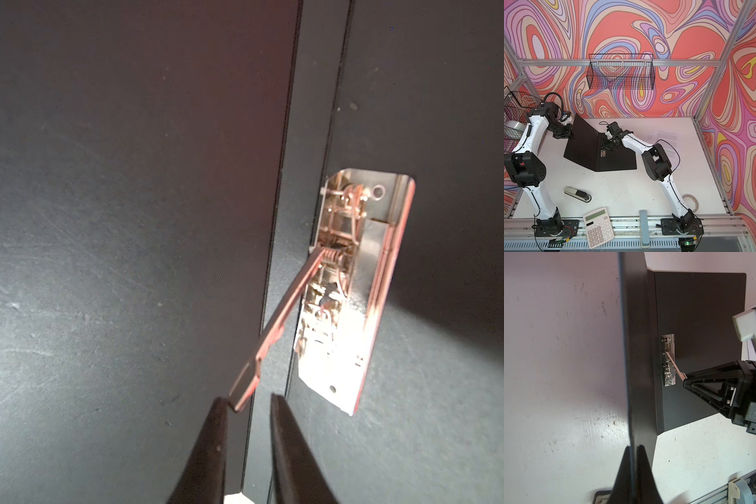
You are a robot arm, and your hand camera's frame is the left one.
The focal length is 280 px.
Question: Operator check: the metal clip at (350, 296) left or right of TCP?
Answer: To grasp the metal clip at (350, 296), the jaws have to slide right.

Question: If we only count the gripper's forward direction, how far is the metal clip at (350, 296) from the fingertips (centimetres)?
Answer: Projected onto the approach axis, the distance from the fingertips to the metal clip at (350, 296) comes to 3.8 cm.

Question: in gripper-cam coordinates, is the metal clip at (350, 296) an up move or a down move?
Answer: To line up on the metal clip at (350, 296), the camera view shows the gripper should go up.

